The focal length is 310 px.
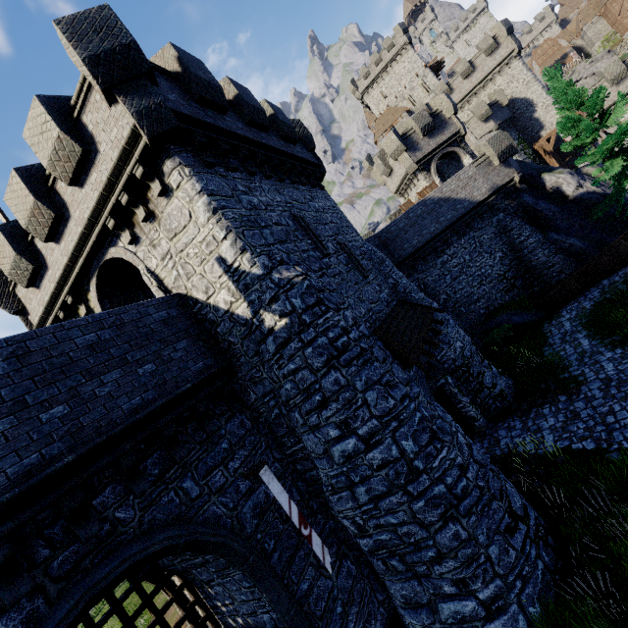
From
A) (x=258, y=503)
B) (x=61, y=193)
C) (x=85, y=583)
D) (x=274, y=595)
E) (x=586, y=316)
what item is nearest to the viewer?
(x=85, y=583)

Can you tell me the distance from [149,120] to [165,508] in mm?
8848

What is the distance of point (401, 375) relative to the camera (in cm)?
800

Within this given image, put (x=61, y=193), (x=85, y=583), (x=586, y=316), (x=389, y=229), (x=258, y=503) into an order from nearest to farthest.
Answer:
1. (x=85, y=583)
2. (x=258, y=503)
3. (x=61, y=193)
4. (x=586, y=316)
5. (x=389, y=229)

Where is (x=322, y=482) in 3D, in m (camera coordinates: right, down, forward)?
(0.24, 4.80, 8.95)

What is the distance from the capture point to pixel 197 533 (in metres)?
6.39

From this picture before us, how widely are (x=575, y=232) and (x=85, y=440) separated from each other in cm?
2721

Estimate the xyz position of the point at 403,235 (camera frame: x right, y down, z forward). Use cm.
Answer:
(622, -540, 2175)

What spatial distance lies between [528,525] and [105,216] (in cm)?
1373

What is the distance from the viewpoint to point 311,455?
8852mm

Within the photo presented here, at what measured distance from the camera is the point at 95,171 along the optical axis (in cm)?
870

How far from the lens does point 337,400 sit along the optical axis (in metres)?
7.52

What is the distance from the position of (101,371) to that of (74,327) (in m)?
1.13

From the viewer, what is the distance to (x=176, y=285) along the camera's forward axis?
9.26 meters

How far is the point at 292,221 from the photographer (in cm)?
1091

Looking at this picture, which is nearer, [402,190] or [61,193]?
[61,193]

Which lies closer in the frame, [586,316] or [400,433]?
[400,433]

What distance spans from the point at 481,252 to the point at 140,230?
2132 centimetres

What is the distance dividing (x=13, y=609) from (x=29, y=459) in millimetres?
1978

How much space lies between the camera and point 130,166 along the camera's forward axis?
8211 millimetres

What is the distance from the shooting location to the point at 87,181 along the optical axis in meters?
8.94

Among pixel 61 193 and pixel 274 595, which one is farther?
pixel 61 193

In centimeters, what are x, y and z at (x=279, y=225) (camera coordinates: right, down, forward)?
(-110, -281, 994)
